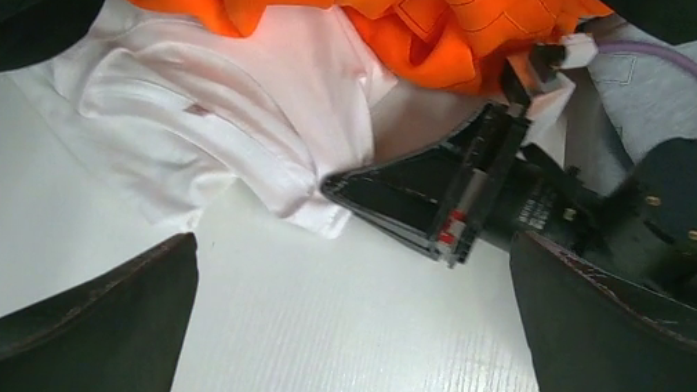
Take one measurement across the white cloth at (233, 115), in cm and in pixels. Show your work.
Real span ≈ 23.6 cm
Endpoints: (23, 92), (372, 131)
Span in the image = √((372 - 23)² + (131 - 92)²) = 351 px
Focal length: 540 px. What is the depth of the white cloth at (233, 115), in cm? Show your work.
Distance = focal length · real span / span in the image = 540 · 23.6 / 351 = 36.3 cm
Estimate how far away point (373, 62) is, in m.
0.41
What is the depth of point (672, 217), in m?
0.24
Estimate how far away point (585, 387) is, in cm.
10.1
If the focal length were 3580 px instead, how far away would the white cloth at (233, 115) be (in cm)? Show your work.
Distance = focal length · real span / span in the image = 3580 · 23.6 / 351 = 240.7 cm
